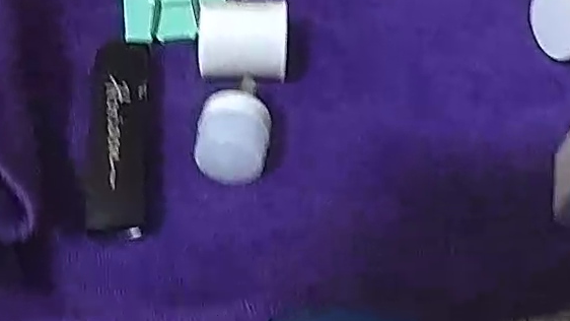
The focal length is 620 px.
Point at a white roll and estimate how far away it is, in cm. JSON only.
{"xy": [241, 35], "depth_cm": 21.3}
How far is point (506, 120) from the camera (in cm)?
24.4
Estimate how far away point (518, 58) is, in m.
0.265
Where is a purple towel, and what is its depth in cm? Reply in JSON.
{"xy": [422, 117], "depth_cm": 23.6}
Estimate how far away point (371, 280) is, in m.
0.195
